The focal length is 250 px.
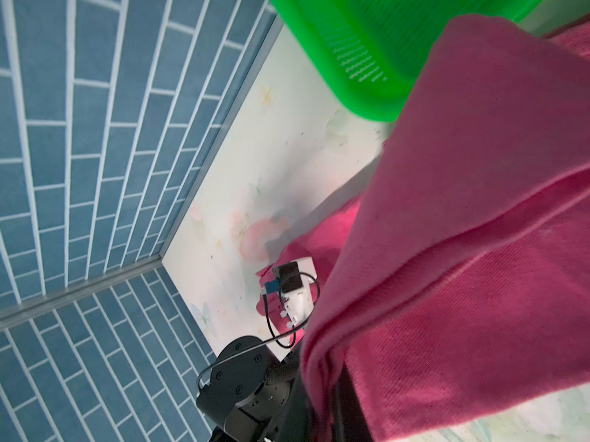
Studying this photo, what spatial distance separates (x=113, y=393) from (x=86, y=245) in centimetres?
37.1

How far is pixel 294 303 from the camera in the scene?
10.99 inches

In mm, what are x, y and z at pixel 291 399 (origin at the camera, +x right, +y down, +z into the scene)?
(-1, 50, 73)

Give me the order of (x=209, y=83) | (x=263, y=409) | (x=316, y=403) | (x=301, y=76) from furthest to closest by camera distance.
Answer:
(x=209, y=83), (x=301, y=76), (x=263, y=409), (x=316, y=403)

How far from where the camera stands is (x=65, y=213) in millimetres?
504

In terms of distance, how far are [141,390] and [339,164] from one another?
78.3 cm

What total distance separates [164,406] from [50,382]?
26.3cm

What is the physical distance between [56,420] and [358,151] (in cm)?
86.1

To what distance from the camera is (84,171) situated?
455 millimetres

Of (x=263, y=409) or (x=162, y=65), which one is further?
(x=162, y=65)

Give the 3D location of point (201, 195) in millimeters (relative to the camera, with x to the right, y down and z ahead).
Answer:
(-220, -57, 616)

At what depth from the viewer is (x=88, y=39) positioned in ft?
1.00

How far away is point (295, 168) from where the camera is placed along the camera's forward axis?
0.42 meters

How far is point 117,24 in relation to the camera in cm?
30.4

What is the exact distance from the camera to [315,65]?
252 mm

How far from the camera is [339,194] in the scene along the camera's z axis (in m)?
0.38

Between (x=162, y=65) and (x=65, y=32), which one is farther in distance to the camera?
(x=162, y=65)
